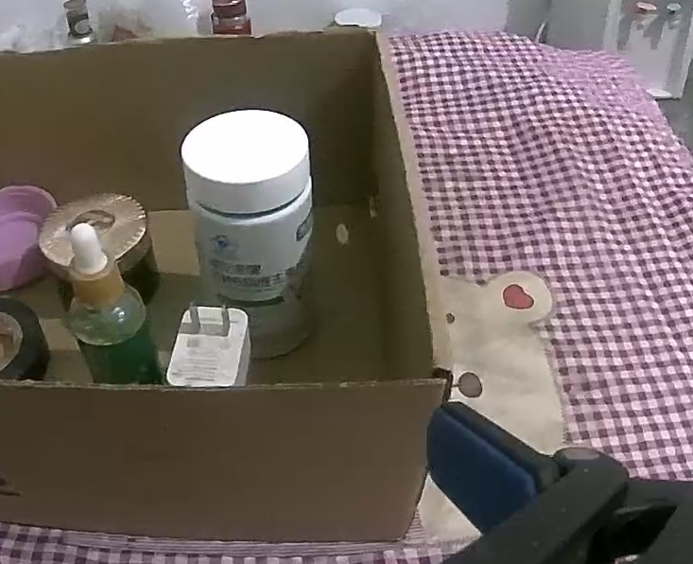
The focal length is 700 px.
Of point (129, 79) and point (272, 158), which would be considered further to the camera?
point (129, 79)

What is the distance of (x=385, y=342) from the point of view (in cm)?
31.8

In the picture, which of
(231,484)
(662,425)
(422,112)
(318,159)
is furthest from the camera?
(422,112)

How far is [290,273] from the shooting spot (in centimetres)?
27.7

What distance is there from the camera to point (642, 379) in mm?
334

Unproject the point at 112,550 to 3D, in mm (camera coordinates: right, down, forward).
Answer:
(-94, 114, 265)

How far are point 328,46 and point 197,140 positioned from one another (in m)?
0.109

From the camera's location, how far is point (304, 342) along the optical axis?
0.326m

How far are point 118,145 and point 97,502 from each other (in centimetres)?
21.1

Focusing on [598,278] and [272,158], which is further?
[598,278]

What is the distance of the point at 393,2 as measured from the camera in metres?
1.494

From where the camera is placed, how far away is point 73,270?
0.835 feet

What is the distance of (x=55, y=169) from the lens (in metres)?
0.380

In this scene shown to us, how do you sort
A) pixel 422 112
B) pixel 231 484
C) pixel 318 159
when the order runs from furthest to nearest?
pixel 422 112 → pixel 318 159 → pixel 231 484

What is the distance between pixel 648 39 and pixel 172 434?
4.842 ft

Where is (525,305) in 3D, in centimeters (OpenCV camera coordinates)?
(9.8, 1.3, 37.0)

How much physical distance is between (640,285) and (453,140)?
172 millimetres

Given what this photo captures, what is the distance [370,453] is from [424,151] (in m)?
0.307

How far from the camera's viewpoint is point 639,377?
335 millimetres

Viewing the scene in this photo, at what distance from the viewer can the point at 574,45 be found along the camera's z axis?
57.10 inches

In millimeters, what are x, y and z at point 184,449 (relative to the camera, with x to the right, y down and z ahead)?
(-47, 50, 198)

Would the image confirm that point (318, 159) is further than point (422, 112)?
No
